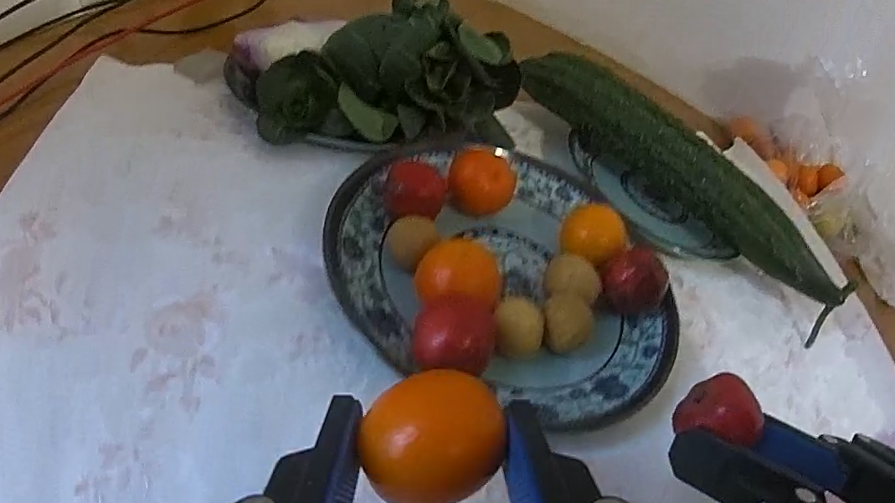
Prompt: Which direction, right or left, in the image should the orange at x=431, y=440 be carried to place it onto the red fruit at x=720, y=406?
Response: right

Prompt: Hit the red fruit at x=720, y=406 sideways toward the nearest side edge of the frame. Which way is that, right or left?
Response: right

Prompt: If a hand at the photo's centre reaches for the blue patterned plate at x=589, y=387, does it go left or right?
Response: right

